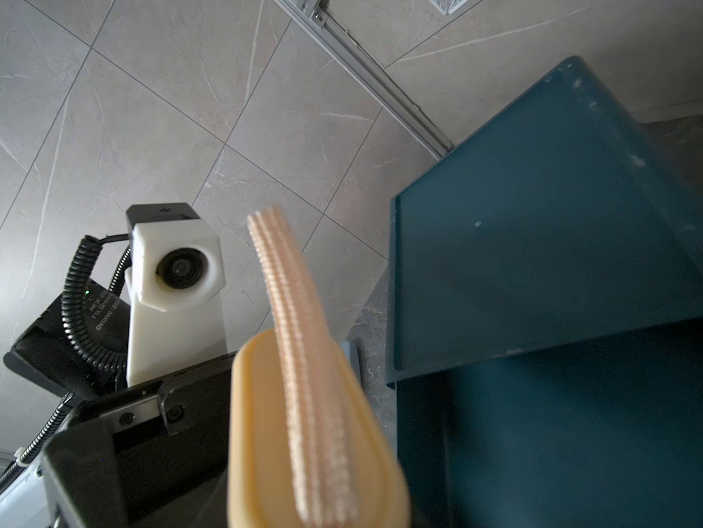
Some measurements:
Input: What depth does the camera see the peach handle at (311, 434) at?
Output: roughly 2.4 in
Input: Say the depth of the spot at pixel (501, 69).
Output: roughly 19.7 in
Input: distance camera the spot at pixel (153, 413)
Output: roughly 4.7 in
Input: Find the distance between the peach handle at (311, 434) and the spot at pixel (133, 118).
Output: roughly 25.2 in
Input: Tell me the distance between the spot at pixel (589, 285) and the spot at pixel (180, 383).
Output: roughly 8.0 in
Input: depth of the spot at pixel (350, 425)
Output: roughly 2.6 in
